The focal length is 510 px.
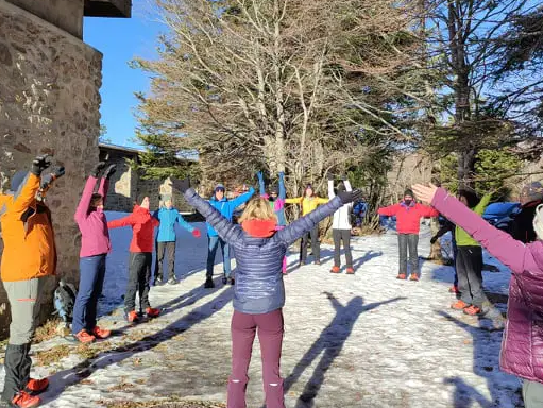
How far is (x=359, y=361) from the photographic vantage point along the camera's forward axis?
518 centimetres

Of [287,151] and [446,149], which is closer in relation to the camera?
[446,149]

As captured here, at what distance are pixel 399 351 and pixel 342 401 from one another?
1.50m

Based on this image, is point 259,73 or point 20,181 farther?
point 259,73

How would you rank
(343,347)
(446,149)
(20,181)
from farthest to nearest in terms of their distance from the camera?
1. (446,149)
2. (343,347)
3. (20,181)

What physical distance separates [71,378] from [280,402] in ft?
7.21

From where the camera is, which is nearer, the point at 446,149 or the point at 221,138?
the point at 446,149

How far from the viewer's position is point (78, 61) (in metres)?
7.02

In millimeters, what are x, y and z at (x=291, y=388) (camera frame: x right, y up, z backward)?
(181, -1599, -4516)

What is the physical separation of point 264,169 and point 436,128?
12.0 metres

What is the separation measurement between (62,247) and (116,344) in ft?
5.93

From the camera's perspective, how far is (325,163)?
1694 centimetres

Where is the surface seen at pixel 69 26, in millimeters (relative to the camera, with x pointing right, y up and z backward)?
(-2838, 2513, -7116)

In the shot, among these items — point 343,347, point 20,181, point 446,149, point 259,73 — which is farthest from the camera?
point 259,73

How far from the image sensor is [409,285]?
925 cm

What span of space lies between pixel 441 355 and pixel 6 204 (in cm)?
432

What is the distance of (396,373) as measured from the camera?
4.84m

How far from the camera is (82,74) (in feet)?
23.5

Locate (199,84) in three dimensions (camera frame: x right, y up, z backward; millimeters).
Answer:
(-2819, 4697, -19714)

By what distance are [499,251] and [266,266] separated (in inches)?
61.2

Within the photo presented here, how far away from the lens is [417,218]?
9.23m

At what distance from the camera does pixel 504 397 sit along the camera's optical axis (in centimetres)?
421

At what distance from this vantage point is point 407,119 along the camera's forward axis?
13468mm
